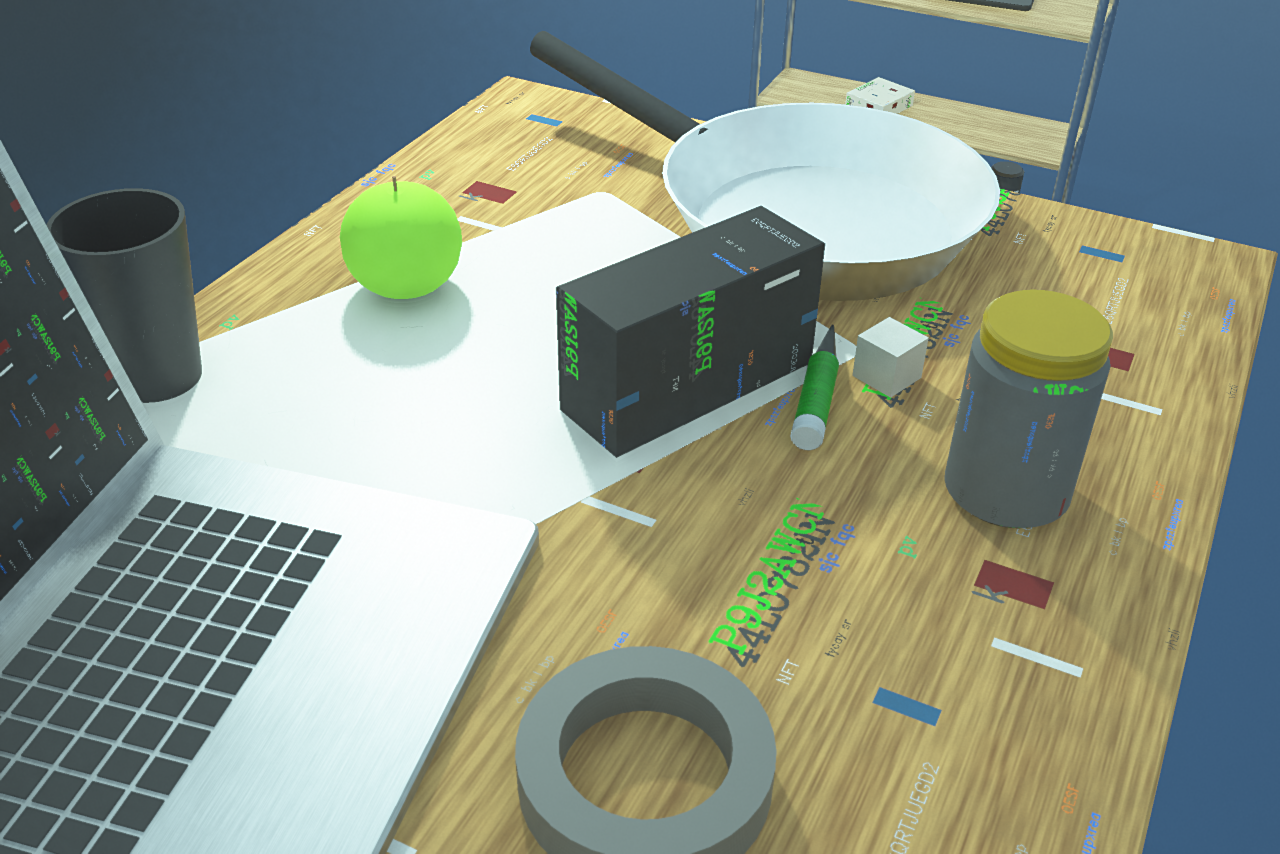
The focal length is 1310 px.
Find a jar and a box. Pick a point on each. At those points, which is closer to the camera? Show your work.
Jar: at (1028, 407), depth ≈ 65.8 cm
Box: at (686, 327), depth ≈ 73.6 cm
Comparison: 65.8 < 73.6
Closer: jar
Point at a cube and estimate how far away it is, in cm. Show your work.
Location: (890, 356)
Edge pixels: (857, 339), (921, 373)
Size in pixels = √((921 - 857)² + (373 - 339)²) = 72 px
Physical size ≈ 4.7 cm
Depth = focal length · physical size / size in pixels = 1310 · 4.7 / 72 = 85.5 cm
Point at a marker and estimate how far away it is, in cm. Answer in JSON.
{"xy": [816, 395], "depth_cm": 77.6}
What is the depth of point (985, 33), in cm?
291.7
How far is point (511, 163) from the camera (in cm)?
104.1
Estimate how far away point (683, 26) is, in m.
2.927
